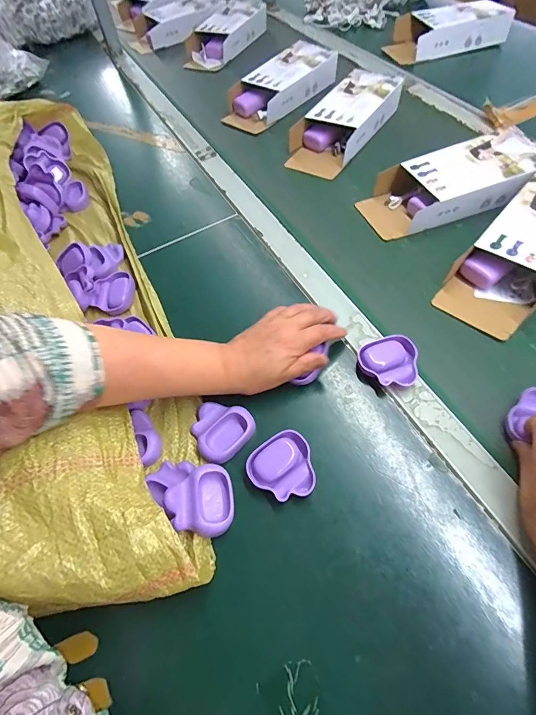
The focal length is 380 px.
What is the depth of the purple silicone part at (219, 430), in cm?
39.9
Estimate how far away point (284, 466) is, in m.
0.359
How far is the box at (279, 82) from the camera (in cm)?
74.0
